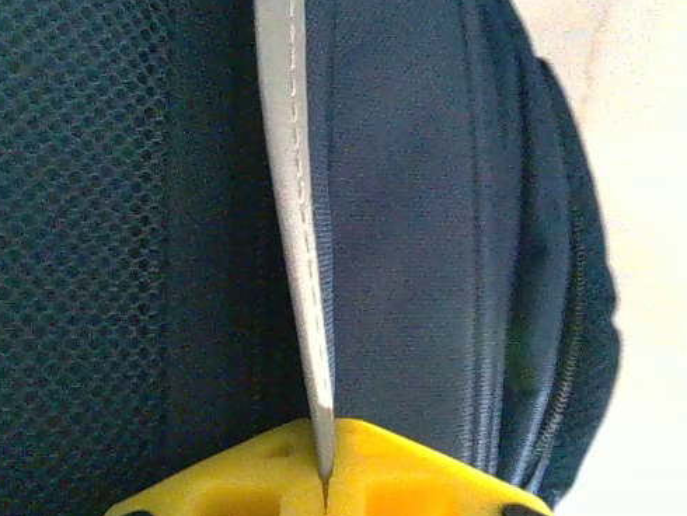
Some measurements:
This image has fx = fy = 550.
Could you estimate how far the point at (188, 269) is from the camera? 7.6cm.
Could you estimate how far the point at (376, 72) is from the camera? 9.3cm.
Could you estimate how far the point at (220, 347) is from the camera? 8.0cm.
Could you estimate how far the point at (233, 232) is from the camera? 8.1cm.
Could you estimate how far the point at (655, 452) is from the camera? 30.4cm.
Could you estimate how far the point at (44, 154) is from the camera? 6.5cm.
